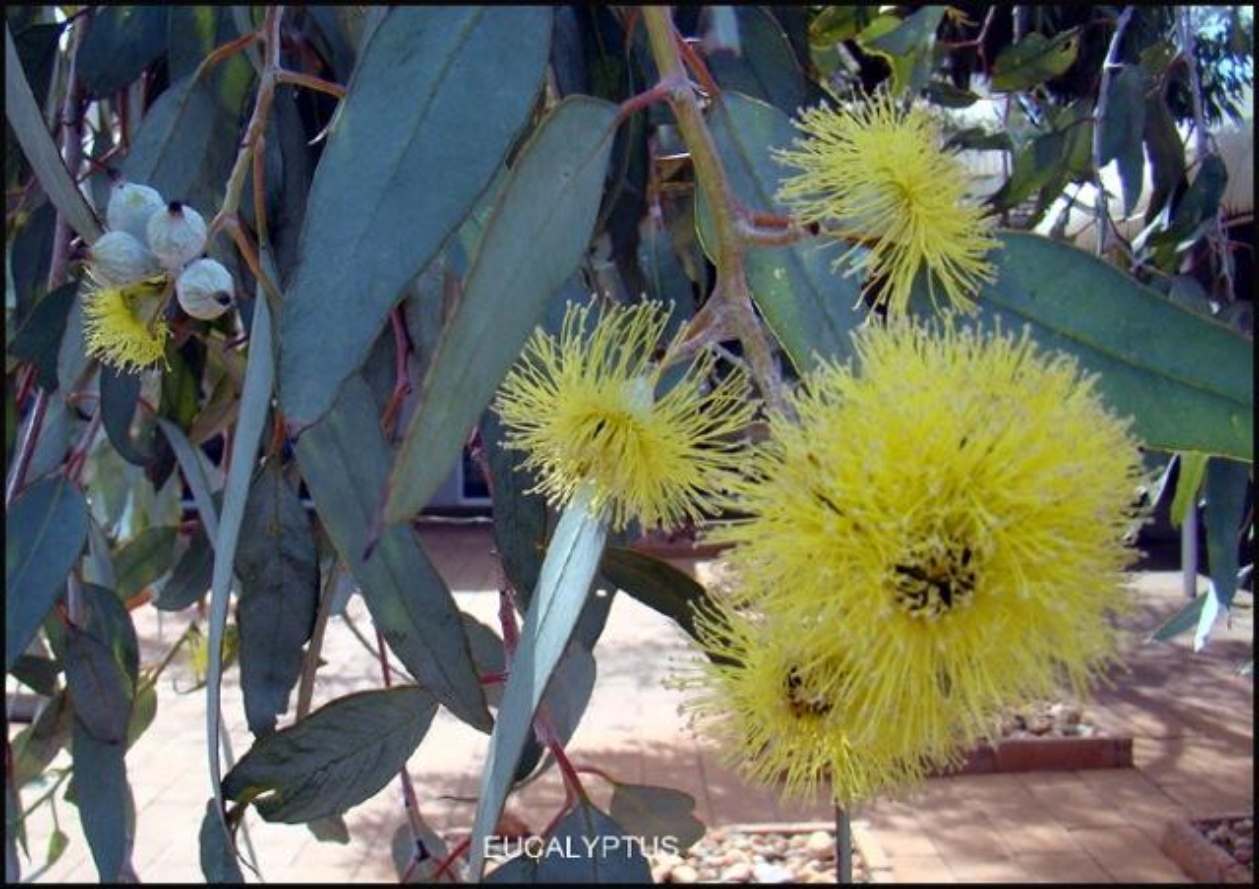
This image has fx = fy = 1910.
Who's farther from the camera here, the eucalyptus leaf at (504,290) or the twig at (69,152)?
the twig
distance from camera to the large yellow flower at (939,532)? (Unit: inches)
12.7 in
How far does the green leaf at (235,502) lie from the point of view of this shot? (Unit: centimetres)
35.9 cm
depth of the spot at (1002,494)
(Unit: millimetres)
322 mm
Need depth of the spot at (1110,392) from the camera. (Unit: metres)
0.341 m
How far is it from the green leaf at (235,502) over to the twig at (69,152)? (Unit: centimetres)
23.4 cm
